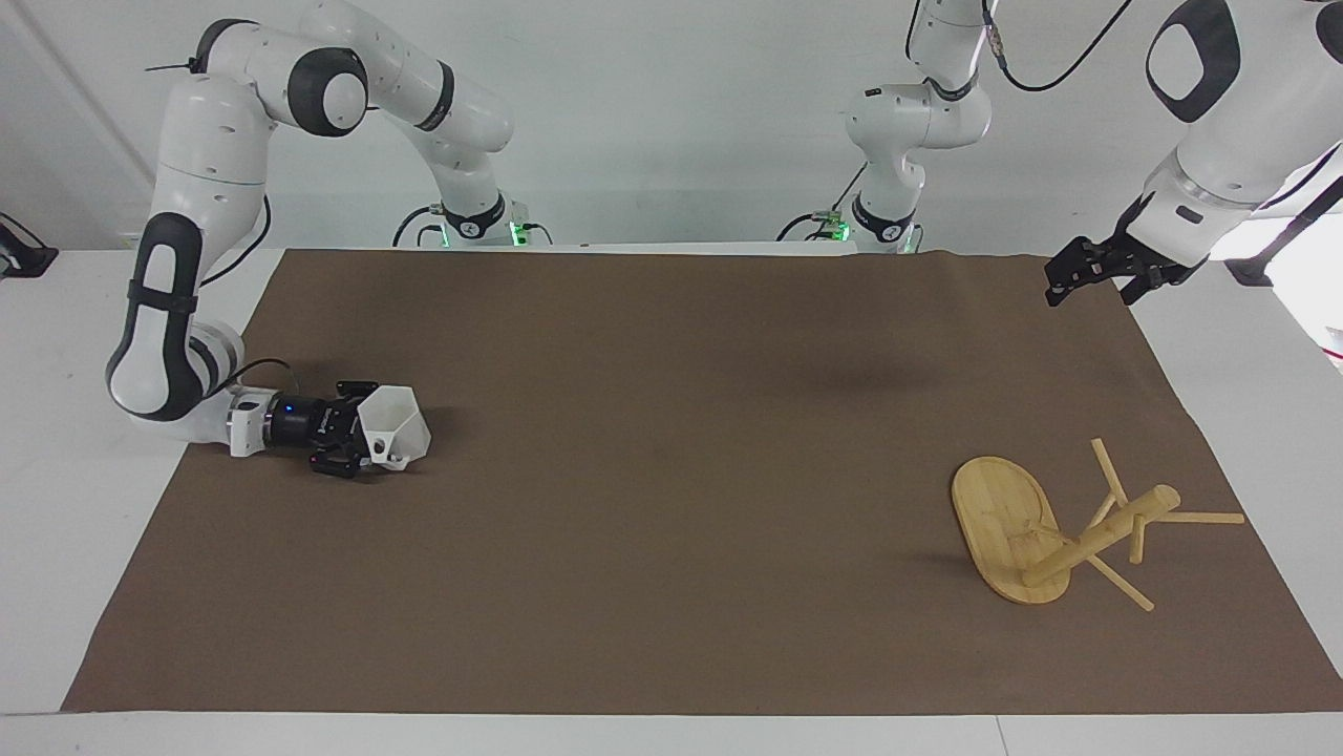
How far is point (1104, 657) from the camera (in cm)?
83.1
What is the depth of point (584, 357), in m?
1.099
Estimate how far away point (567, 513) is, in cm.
93.3
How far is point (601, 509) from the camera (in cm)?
93.8
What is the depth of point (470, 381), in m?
1.067
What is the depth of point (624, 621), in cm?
84.7
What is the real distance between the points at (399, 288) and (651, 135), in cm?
85.8
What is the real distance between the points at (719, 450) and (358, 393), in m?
0.556
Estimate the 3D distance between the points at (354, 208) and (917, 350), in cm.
162.0
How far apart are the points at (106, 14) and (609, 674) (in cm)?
176.2
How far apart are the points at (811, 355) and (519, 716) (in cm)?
69.9
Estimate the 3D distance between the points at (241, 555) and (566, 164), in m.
1.279
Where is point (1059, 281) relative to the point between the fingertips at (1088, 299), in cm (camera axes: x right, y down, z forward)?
-6.9, -1.3, -5.7
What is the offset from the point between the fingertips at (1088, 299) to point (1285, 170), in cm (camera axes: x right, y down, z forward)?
0.4, -7.5, -24.1
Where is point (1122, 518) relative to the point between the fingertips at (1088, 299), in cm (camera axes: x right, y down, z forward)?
-0.8, 24.4, -6.9
